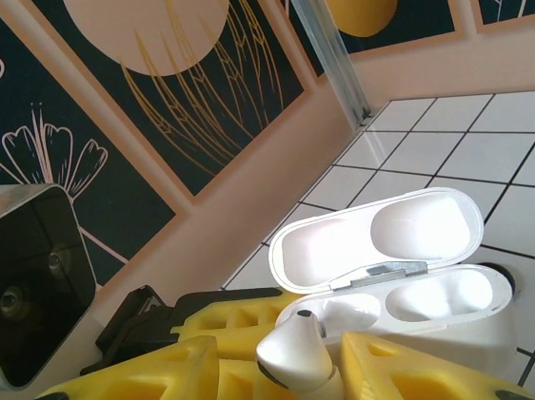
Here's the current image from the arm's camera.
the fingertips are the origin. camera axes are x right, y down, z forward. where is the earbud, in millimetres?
3, -3, -10
